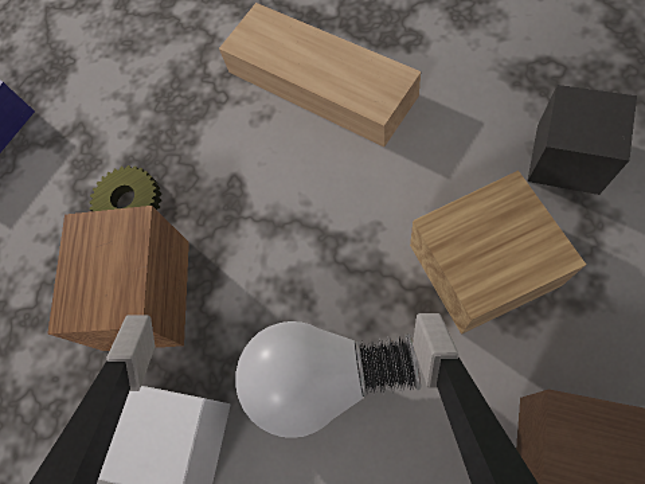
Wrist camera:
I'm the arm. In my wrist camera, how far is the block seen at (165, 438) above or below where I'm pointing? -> Down: 10.0 cm.
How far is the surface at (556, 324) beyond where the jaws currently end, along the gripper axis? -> 10.0 cm.
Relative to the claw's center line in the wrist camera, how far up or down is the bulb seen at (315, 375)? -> Down: 7.1 cm.
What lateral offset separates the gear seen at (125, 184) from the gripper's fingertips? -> Left: 9.7 cm.
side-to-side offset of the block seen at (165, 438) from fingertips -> Left: 5.3 cm.
